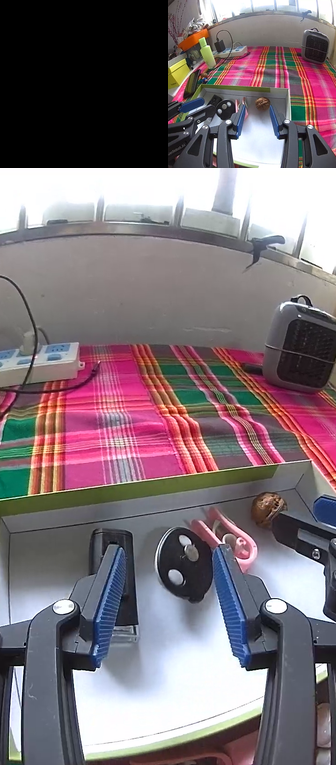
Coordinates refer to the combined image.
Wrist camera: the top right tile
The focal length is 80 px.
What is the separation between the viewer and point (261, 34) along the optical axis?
0.435 metres

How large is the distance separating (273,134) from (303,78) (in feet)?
0.568

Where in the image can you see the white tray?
(288, 103)

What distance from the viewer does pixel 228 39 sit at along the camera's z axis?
1.652 ft

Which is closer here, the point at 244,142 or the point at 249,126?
the point at 244,142

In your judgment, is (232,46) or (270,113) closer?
(270,113)

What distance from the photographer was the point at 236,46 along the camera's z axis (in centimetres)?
43.5

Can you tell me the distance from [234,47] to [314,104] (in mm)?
426

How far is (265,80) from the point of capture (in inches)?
8.69

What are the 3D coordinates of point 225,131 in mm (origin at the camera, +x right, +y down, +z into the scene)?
(-26, 45, 63)

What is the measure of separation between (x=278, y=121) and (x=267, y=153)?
8.2 centimetres

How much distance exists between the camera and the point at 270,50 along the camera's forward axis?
36.4cm

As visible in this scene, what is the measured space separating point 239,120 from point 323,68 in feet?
1.111

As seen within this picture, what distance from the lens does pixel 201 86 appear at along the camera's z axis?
20.9cm

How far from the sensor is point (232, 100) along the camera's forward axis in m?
0.191

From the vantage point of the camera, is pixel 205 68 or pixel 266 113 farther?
pixel 205 68

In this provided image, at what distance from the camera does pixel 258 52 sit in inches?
14.16

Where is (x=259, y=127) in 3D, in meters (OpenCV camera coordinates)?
(0.013, 0.082, 0.135)
